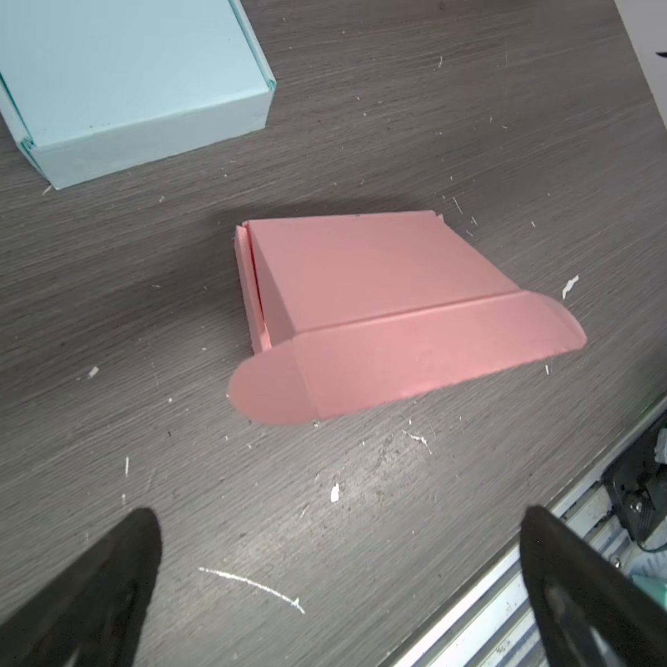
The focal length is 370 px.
Q1. From the camera's view, is the pink paper box seen at (386, 315) to the right of my hand?
A1. yep

Q2. In image coordinates, is the finished light blue box seen at (119, 81) located right or left of the pink paper box seen at (386, 315)?
A2. left

Q3. On screen, relative to the pink paper box seen at (386, 315), is the finished light blue box seen at (119, 81) up or down?
A3. up

